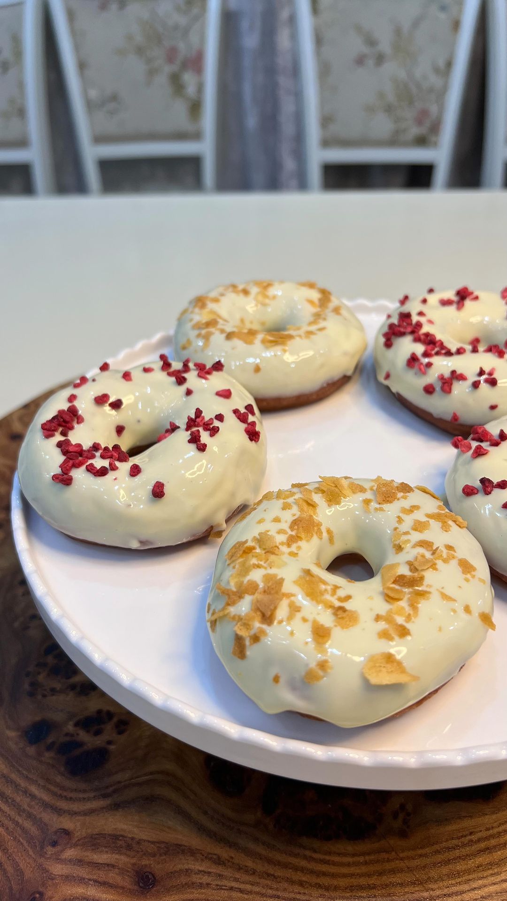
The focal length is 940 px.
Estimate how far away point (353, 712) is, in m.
0.257
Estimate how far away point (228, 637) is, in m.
0.272
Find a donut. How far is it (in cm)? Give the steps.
Pixel: (339, 614)
Edge pixels: (209, 620), (488, 579)
Size in pixels = sqrt((488 - 209)^2 + (620 - 579)^2) = 282 px
Physical size ≈ 8.2 cm
Depth = focal length * physical size / size in pixels = 940 * 8.2 / 282 = 27.3 cm
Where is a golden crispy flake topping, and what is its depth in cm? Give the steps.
Pixel: (386, 669)
Edge pixels: (364, 664), (418, 677)
Size in pixels = sqrt((418 - 364)^2 + (677 - 664)^2) = 56 px
Physical size ≈ 1.5 cm
Depth = focal length * physical size / size in pixels = 940 * 1.5 / 56 = 25.2 cm
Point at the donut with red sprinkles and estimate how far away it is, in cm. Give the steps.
Pixel: (144, 454)
Edge pixels: (20, 477), (264, 432)
Size in pixels = sqrt((264 - 20)^2 + (477 - 432)^2) = 248 px
Physical size ≈ 8.6 cm
Depth = focal length * physical size / size in pixels = 940 * 8.6 / 248 = 32.6 cm
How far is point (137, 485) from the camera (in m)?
0.315
